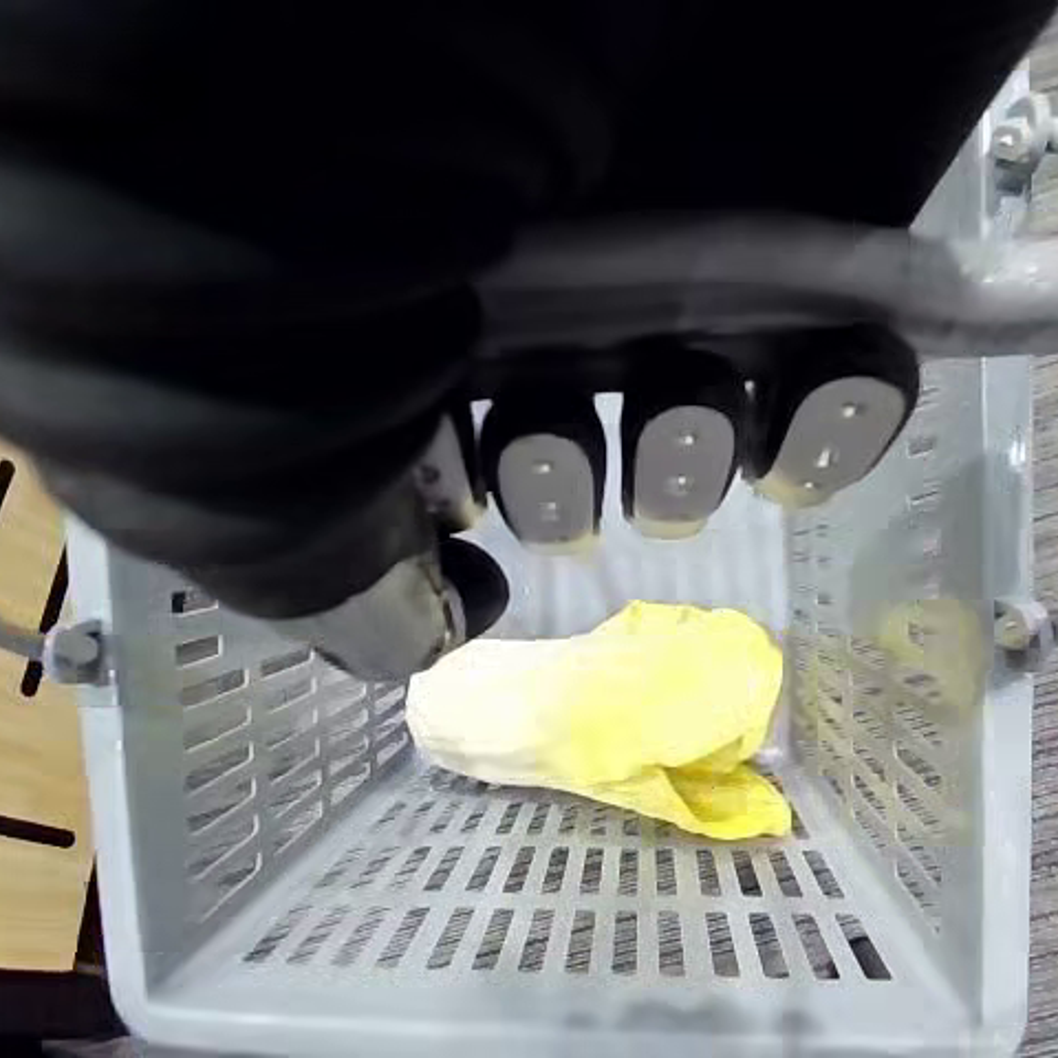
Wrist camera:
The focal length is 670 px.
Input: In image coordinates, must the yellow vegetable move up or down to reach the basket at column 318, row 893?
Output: Down
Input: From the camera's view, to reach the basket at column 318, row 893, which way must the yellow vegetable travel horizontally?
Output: Left
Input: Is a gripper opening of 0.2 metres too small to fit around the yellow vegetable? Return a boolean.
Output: False
